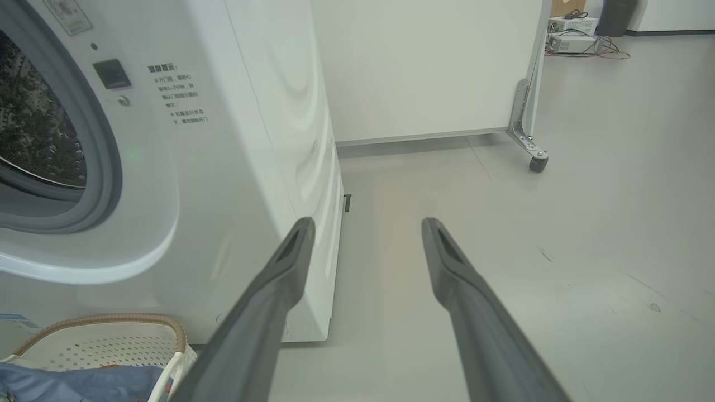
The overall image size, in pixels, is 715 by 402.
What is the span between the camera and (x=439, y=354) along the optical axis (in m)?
0.476

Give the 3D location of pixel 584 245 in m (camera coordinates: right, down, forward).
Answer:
(0.533, 0.063, 0.612)

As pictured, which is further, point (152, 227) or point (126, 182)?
point (152, 227)

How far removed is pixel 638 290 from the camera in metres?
0.509

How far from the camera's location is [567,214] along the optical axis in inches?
27.63

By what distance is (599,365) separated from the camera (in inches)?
16.57

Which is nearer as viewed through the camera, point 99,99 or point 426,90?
point 99,99

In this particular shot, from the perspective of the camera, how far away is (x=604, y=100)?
1258mm

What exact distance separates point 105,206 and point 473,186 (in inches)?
33.94

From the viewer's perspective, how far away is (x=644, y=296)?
0.497m

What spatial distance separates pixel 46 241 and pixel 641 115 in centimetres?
185.7

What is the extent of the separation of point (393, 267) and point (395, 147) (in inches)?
25.75

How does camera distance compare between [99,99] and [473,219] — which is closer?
[99,99]

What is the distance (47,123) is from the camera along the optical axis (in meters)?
0.360

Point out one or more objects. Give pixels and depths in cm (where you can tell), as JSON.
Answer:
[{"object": "grey gasket", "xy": [109, 167], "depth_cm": 27.6}, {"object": "steel drum", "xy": [33, 122]}, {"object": "caster", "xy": [538, 163], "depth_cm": 84.4}, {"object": "white panel", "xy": [425, 67], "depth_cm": 84.6}]

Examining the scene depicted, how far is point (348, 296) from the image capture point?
1.960ft

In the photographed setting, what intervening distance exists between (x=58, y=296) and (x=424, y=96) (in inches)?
39.60

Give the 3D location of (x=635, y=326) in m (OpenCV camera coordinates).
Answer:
(0.503, 0.194, 0.457)
